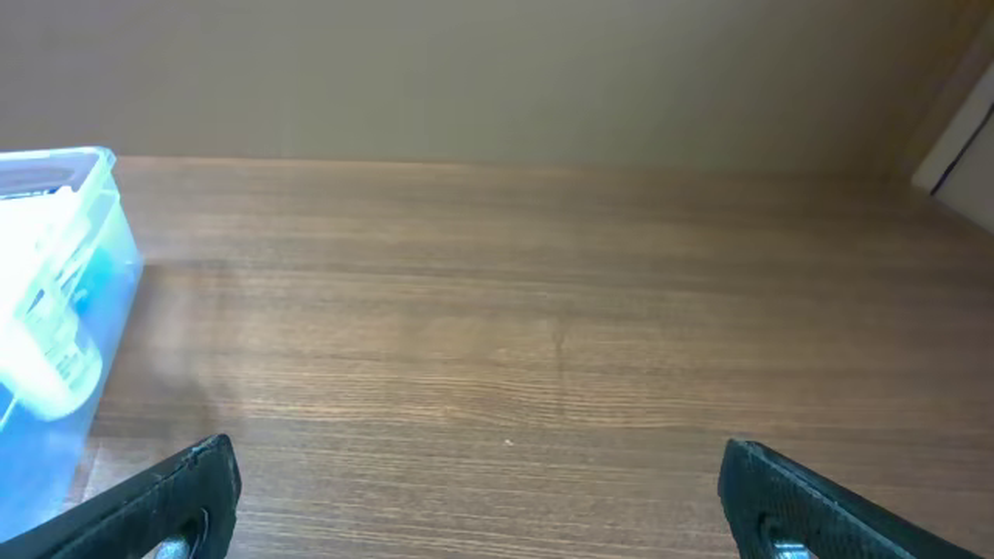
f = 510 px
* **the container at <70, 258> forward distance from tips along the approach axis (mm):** 175
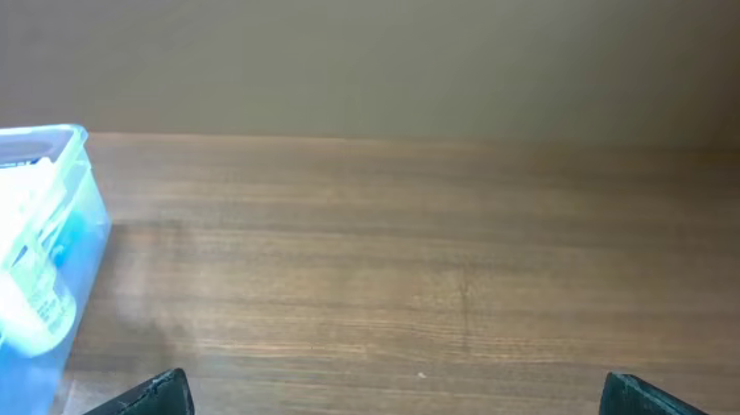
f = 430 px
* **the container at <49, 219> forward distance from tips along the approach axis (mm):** 175
